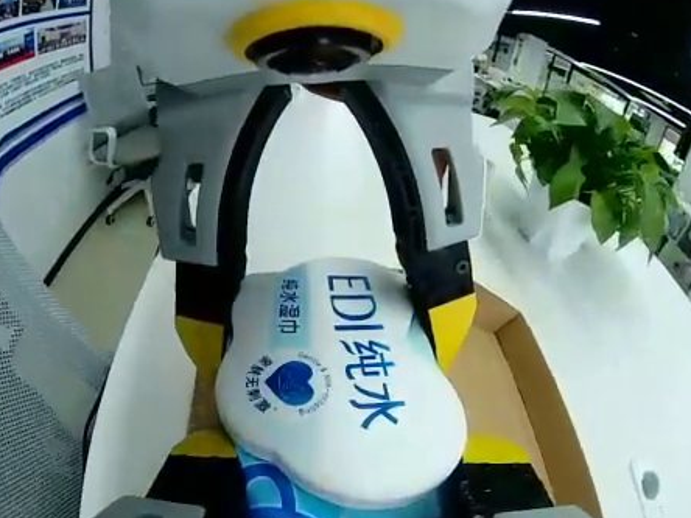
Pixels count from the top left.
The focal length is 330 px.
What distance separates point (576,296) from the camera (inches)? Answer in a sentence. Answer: Point (576,296) appears at a camera distance of 17.5in.
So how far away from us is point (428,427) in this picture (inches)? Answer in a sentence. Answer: The camera sees point (428,427) at a depth of 3.1in.
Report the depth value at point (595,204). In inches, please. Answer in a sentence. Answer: From the lens, point (595,204) is about 14.5in away.
